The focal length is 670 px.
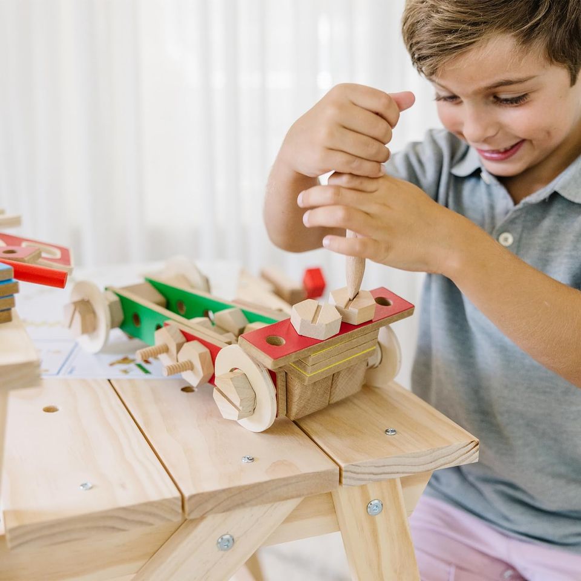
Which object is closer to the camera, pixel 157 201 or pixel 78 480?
pixel 78 480

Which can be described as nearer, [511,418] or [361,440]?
[361,440]

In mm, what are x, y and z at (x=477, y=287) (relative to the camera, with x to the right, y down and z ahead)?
(165, -2, 595)

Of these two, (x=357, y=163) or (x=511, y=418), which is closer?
(x=357, y=163)

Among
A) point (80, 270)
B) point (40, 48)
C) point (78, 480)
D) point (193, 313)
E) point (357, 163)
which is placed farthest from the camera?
point (40, 48)

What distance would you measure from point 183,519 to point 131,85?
1270mm

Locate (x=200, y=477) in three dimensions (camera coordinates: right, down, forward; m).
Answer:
(-0.06, 0.13, 0.48)

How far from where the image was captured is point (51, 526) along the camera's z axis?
42 centimetres

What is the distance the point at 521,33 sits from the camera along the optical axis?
634 mm

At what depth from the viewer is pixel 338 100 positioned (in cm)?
57

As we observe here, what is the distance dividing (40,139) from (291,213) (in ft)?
3.12

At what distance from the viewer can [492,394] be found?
0.83 meters

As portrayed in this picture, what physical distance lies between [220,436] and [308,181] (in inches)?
13.5

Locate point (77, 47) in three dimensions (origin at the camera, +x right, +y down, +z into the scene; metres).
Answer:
(-0.47, -0.53, 1.47)

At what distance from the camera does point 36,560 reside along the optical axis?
0.46m

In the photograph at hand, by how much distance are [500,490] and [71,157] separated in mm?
1214

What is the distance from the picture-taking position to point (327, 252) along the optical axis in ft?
5.77

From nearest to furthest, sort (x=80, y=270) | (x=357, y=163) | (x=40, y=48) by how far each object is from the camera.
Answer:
(x=357, y=163) < (x=80, y=270) < (x=40, y=48)

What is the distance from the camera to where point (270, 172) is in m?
0.78

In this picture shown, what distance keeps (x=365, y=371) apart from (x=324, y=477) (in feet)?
0.49

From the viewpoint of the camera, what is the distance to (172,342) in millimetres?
640

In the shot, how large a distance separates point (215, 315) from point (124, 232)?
105 cm

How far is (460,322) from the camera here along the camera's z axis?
0.87 m
